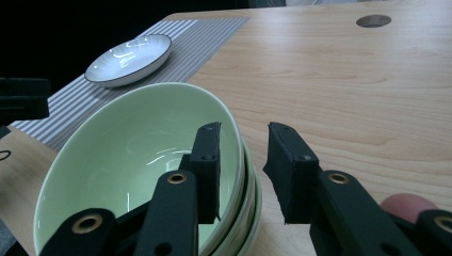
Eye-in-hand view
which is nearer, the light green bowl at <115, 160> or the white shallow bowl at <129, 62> light green bowl
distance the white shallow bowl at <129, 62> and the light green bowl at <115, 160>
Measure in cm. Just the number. 39.2
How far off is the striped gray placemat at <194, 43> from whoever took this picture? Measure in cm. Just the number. 50.2
